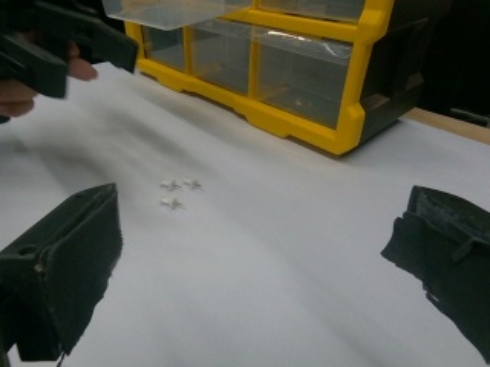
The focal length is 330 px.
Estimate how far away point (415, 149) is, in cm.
34.2
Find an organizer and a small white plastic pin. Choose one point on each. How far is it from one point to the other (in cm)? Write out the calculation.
Organizer: at (308, 64), depth ≈ 31.4 cm
Small white plastic pin: at (169, 202), depth ≈ 27.2 cm
Gap across the image ≈ 17.9 cm
Depth gap = 31.4 − 27.2 = 4.2 cm
Distance = √(gap across the image² + depth gap²) = √(17.9² + 4.2²) = 18.4 cm
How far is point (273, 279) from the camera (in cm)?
21.1
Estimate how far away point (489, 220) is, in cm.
6.7
